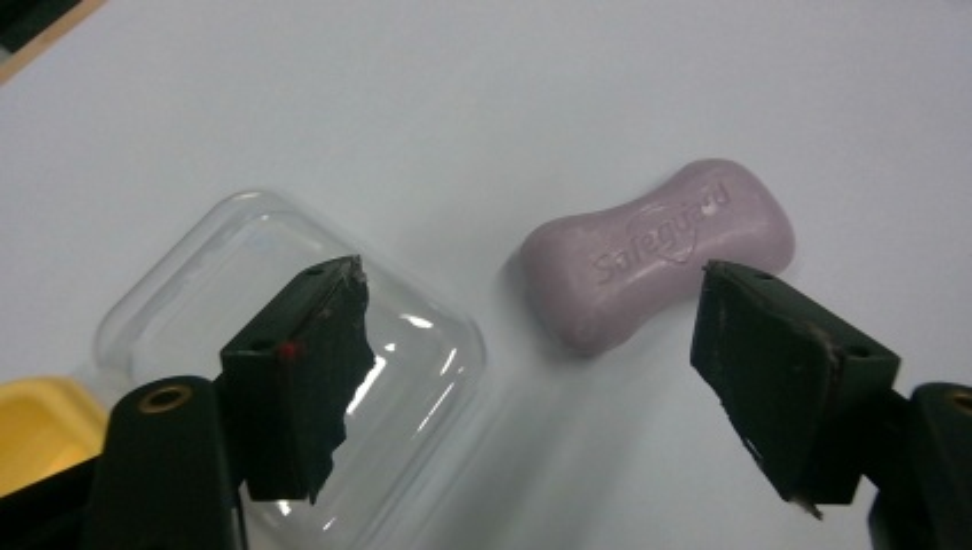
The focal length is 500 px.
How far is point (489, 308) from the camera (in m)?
0.195
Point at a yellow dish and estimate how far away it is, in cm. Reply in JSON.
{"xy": [51, 418], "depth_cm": 16.6}
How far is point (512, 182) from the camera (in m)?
0.217
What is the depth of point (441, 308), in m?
0.196
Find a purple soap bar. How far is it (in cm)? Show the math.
Location: (613, 260)
Edges: (536, 305), (771, 197)
Apparent size = sqrt((771 - 536)^2 + (305 - 197)^2) = 259 px
Physical size ≈ 8.9 cm
Depth = focal length * physical size / apparent size = 500 * 8.9 / 259 = 17.2 cm
